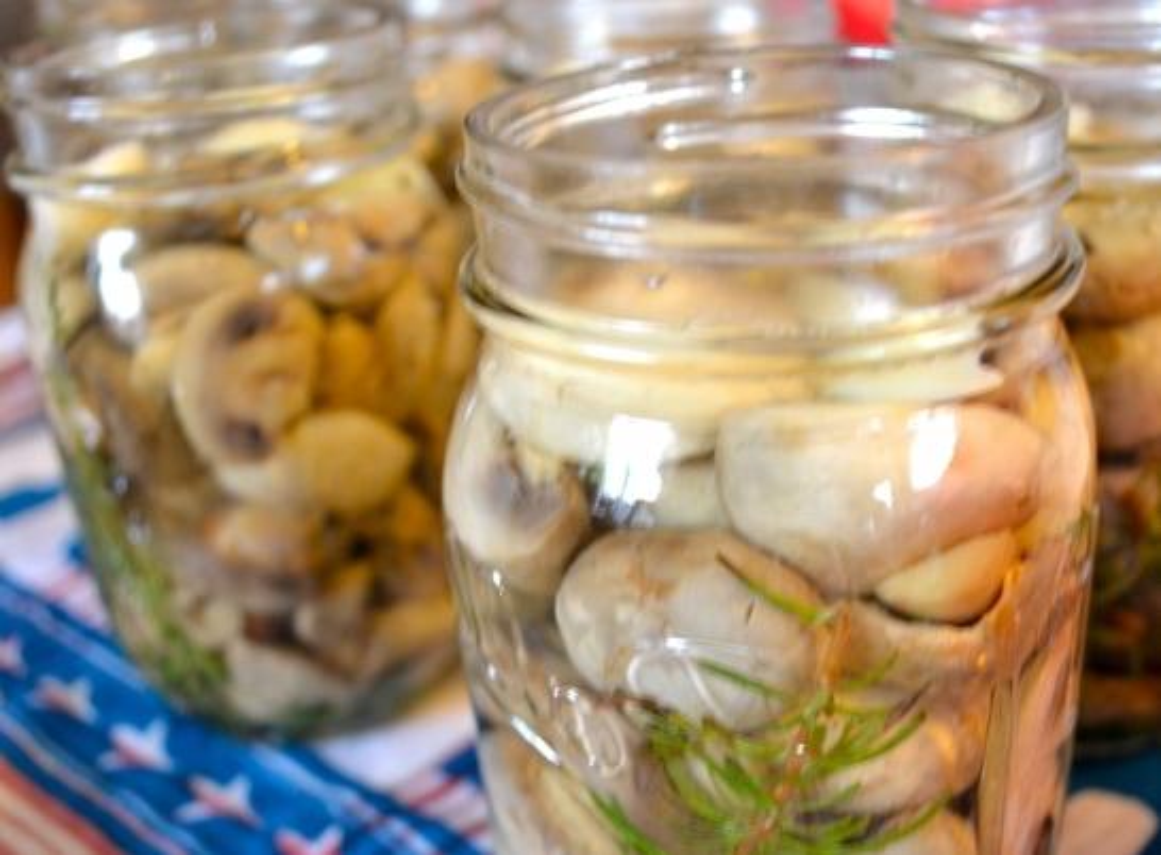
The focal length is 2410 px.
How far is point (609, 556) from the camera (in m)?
0.324
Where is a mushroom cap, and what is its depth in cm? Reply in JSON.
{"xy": [619, 403], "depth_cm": 32.5}
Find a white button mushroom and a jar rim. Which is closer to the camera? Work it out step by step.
White button mushroom: at (875, 485), depth: about 31.6 cm
Jar rim: at (745, 188), depth: about 35.5 cm
Depths: 31.6 < 35.5
Answer: white button mushroom
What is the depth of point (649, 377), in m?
0.322
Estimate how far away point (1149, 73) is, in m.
0.373
